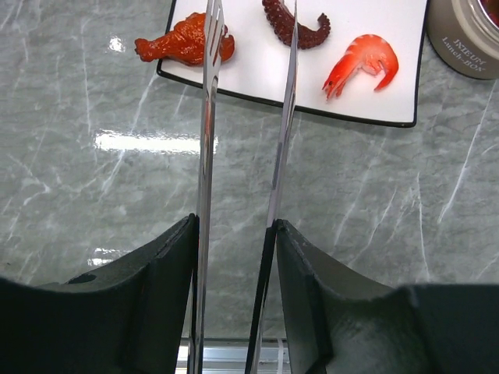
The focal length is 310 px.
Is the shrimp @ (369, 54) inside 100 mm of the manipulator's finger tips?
No
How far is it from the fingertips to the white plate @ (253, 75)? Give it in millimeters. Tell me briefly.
Estimated at 151 mm.
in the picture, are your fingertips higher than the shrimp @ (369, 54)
No.
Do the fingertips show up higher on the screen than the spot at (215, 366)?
Yes.
